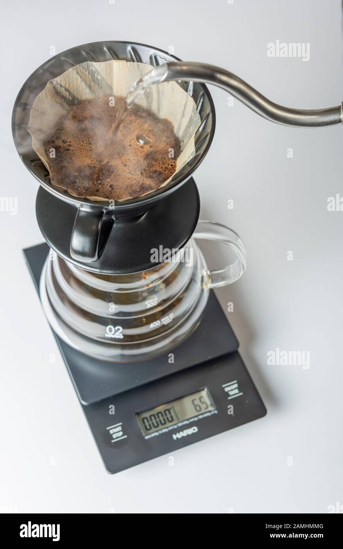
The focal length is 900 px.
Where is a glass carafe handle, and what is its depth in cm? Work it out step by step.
Location: (230, 241)
Edges: (213, 221), (231, 283)
Apparent size = sqrt((231 - 213)^2 + (283 - 221)^2) = 65 px
Actual size: about 4.3 cm
Depth = focal length * actual size / apparent size = 900 * 4.3 / 65 = 59.5 cm
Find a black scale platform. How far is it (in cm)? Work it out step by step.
Location: (160, 388)
Edges: (71, 378), (261, 401)
Apparent size = sqrt((261 - 71)^2 + (401 - 378)^2) = 191 px
Actual size: about 13.5 cm
Depth = focal length * actual size / apparent size = 900 * 13.5 / 191 = 63.6 cm
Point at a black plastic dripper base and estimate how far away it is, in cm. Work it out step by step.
Location: (124, 230)
Edges: (43, 236), (196, 224)
Apparent size = sqrt((196 - 43)^2 + (236 - 224)^2) = 153 px
Actual size: about 8.9 cm
Depth = focal length * actual size / apparent size = 900 * 8.9 / 153 = 52.4 cm
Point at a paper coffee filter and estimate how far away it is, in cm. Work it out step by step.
Location: (110, 87)
Edges: (36, 98), (196, 108)
Apparent size = sqrt((196 - 36)^2 + (108 - 98)^2) = 160 px
Actual size: about 9.4 cm
Depth = focal length * actual size / apparent size = 900 * 9.4 / 160 = 52.9 cm
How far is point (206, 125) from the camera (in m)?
0.50
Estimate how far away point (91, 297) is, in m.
0.62
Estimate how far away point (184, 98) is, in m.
0.52
